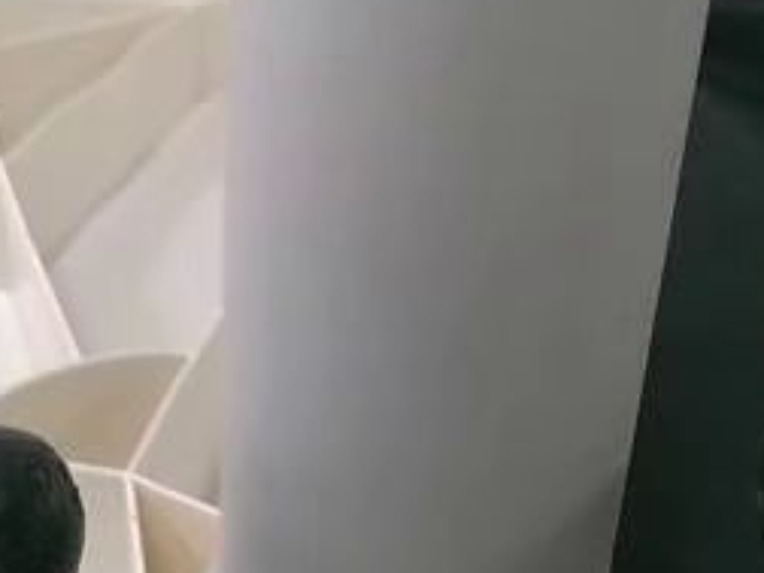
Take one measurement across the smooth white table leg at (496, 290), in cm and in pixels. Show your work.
Actual size: about 3.1 cm
Edges: (229, 270), (652, 302)
Apparent size = sqrt((652 - 229)^2 + (302 - 270)^2) = 424 px
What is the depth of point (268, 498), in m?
0.094
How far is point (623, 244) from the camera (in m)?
0.086
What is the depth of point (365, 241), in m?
0.079
